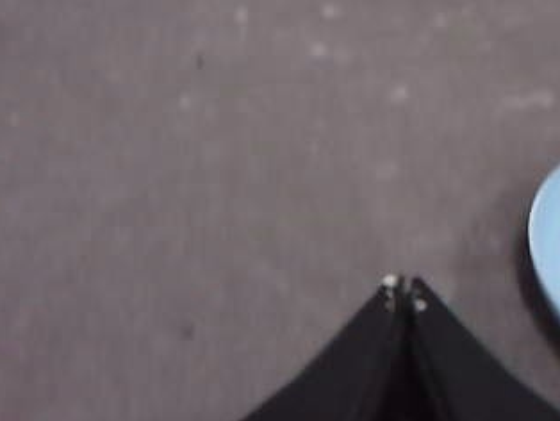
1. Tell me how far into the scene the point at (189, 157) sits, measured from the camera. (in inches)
16.5 in from the camera.
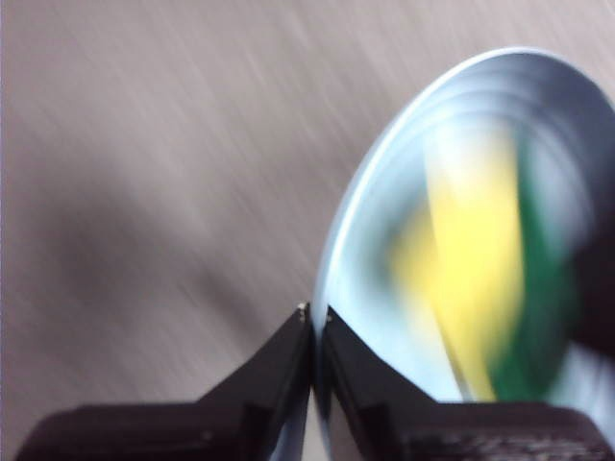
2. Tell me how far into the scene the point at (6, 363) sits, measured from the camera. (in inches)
10.3 in from the camera.
